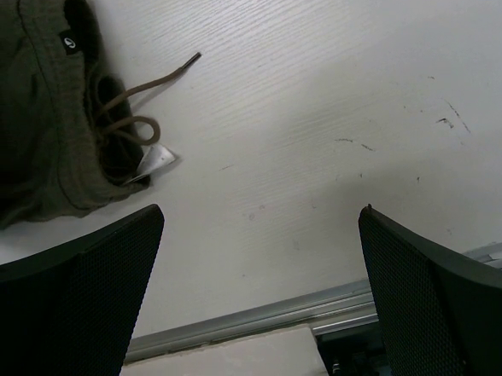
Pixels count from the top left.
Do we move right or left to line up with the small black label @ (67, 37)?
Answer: It's left for the small black label @ (67, 37).
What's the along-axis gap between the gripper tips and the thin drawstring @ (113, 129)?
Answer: Roughly 15 centimetres.
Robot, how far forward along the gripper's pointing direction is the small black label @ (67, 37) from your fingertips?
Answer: Still 18 centimetres.
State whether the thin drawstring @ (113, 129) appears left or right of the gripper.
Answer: Pretty sure it's left.
